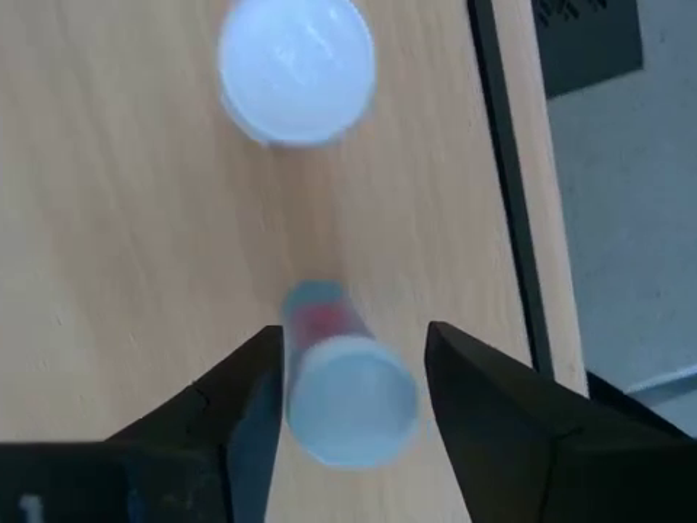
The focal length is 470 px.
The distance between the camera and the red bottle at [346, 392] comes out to 0.09 meters.
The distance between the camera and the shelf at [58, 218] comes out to 0.13 meters.
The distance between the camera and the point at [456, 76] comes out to 0.15 meters.
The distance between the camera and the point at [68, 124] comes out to 0.13 meters.
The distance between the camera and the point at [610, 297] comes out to 1.22 meters.
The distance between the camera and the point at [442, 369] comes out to 0.10 meters.
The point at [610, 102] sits 1.11 meters from the camera.
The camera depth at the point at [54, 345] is 0.14 meters.
